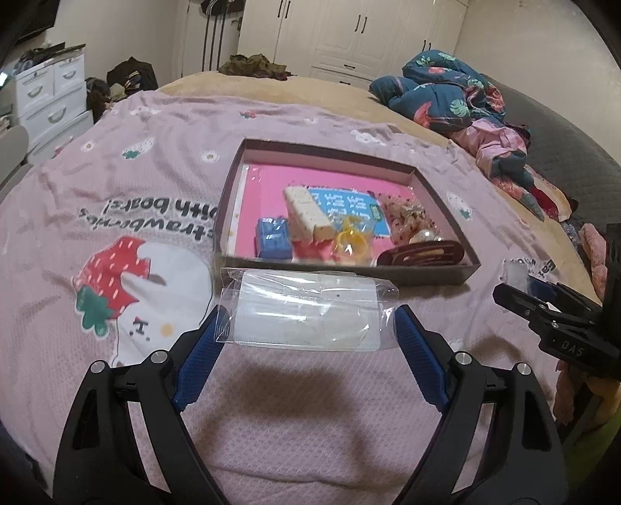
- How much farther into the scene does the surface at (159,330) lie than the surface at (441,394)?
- Just about 0.093 meters.
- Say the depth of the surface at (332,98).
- Approximately 0.898 meters.
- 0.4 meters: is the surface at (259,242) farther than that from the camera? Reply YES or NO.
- NO.
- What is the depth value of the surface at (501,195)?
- Maybe 0.605 meters.
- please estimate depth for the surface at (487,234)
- Looks like 0.354 meters.
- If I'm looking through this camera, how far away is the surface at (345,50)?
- Looks like 1.852 meters.
